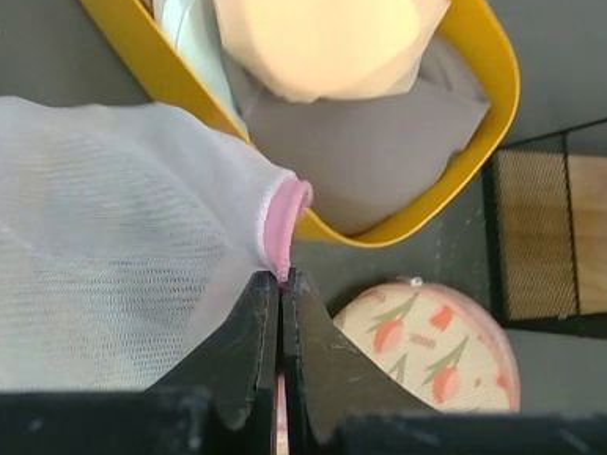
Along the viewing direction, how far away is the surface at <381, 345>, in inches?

approximately 19 inches

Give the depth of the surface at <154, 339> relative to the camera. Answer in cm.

approximately 17 centimetres

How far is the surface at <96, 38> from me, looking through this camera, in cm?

approximately 43 centimetres

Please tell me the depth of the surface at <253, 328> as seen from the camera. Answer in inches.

approximately 4 inches

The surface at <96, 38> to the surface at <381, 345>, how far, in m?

approximately 0.31 metres

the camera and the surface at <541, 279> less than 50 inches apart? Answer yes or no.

yes

